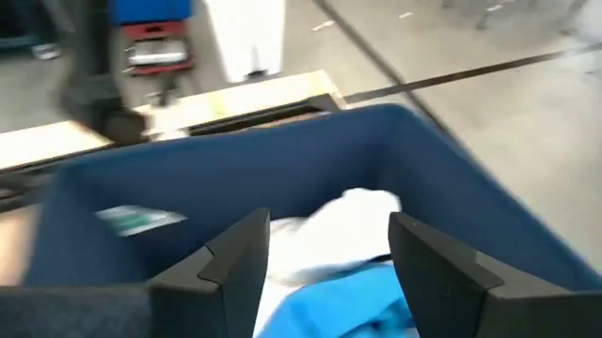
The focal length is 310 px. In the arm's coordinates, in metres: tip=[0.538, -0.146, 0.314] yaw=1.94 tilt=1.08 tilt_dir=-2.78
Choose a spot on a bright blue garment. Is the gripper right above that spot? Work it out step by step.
Bright blue garment: pixel (353, 300)
Where the gripper would land: (318, 305)
Gap right in the picture ≈ 0.022 m
Gap up in the picture ≈ 0.004 m
Picture right, in the arm's axes = (cos(yaw), sin(yaw)) = (cos(1.94), sin(1.94)) = (-0.361, 0.933)
Picture up, in the arm's axes = (-sin(yaw), cos(yaw)) = (-0.933, -0.361)
Move = gap right × picture right + gap up × picture up = 0.022 × (-0.361, 0.933) + 0.004 × (-0.933, -0.361) = (-0.012, 0.019) m
Goal = tip + move = (0.538, -0.146) + (-0.012, 0.019) = (0.526, -0.127) m
Length of the move = √((-0.012)² + 0.019²) = 0.022 m
Lined up (within 0.02 m)? 0.022 ≥ 0.02, so no
